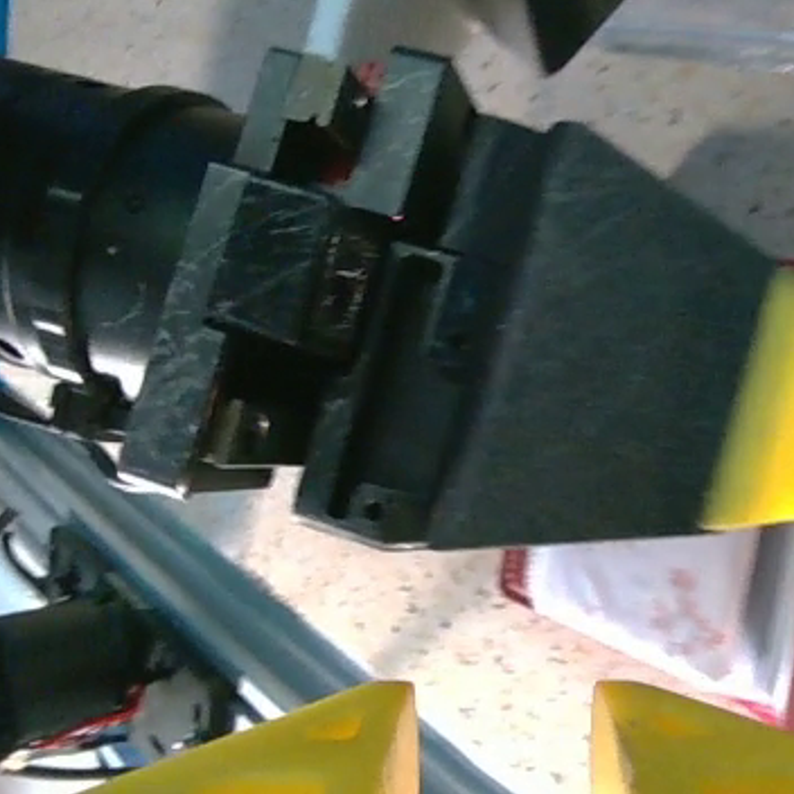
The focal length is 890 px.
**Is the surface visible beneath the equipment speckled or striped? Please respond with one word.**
Speckled

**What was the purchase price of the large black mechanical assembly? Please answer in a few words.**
The photo cannot show that.

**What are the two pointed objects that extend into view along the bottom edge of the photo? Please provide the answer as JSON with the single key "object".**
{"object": "gripper fingers"}

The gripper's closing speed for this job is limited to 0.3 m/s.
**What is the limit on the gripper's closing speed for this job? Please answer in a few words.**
0.3 m/s

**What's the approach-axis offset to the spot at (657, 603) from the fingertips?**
9.8 cm

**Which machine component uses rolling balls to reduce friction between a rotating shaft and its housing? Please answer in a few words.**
A ball bearing

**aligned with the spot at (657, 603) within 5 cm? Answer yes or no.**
No

